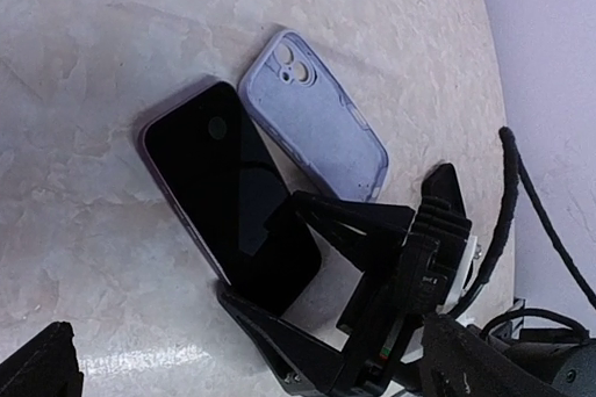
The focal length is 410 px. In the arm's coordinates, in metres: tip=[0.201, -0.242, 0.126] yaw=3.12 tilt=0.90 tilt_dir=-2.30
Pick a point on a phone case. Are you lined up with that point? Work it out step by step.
Phone case: pixel (295, 99)
Going straight down, the gripper lands at: (95, 283)
Gap right in the image ≈ 0.139 m
Gap up in the image ≈ 0.115 m
Image right, in the arm's axes = (cos(yaw), sin(yaw)) = (cos(3.12), sin(3.12)) = (-1.000, 0.022)
Image up, in the arm's axes = (-sin(yaw), cos(yaw)) = (-0.022, -1.000)
Move = gap right * image right + gap up * image up = 0.139 * (-1.000, 0.022) + 0.115 * (-0.022, -1.000) = (-0.142, -0.112) m
Target = tip + move = (0.201, -0.242) + (-0.142, -0.112) = (0.059, -0.354) m
Length of the move = sqrt((-0.142)^2 + (-0.112)^2) = 0.181 m
Lined up (within 0.02 m)? 0.181 >= 0.02, so no
